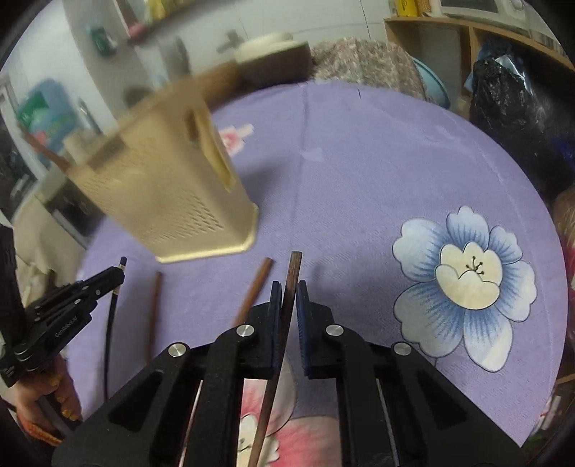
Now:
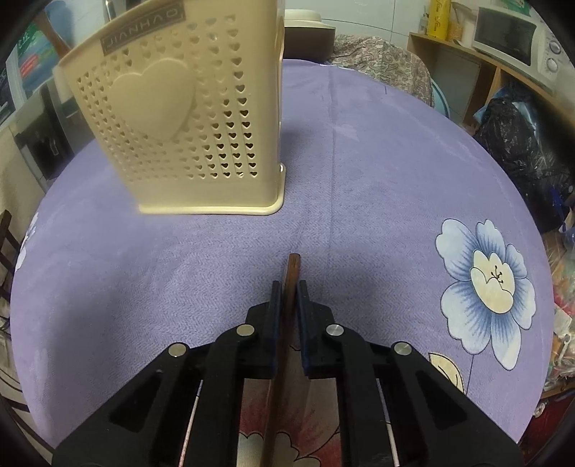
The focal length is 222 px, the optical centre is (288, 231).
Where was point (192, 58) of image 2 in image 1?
[145, 168]
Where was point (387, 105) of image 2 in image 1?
[360, 111]
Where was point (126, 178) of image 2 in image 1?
[140, 241]
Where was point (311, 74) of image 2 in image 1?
[289, 98]
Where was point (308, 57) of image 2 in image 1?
[289, 78]
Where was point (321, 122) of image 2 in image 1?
[292, 152]
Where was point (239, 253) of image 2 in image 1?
[224, 283]
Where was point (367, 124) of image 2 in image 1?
[335, 140]
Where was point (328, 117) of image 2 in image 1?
[300, 144]
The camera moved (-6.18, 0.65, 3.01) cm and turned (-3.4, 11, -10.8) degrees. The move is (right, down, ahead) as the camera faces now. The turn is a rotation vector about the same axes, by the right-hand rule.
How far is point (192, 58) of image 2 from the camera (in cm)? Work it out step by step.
Match in image 1: (145, 168)
Lens distortion: too large to triangulate
Estimated depth: about 6.3 cm
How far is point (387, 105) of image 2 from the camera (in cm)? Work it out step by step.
Match in image 1: (360, 111)
Lens distortion: too large to triangulate
Estimated depth: about 27.3 cm
